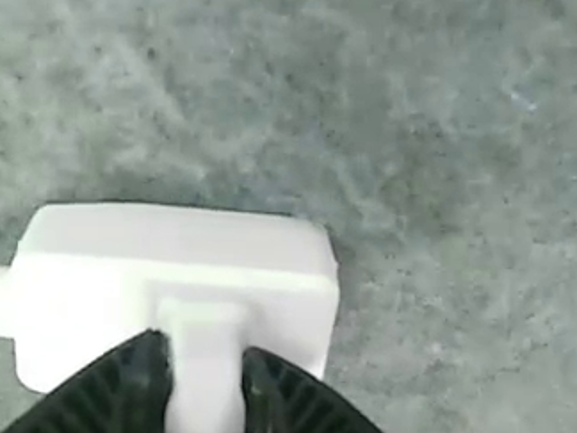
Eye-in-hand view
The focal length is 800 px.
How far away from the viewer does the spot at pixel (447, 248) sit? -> 13.2 cm
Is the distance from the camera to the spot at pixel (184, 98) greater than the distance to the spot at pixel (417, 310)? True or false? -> false
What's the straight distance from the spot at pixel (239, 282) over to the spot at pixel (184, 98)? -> 2.8 cm
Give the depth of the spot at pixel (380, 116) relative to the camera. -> 11.9 cm
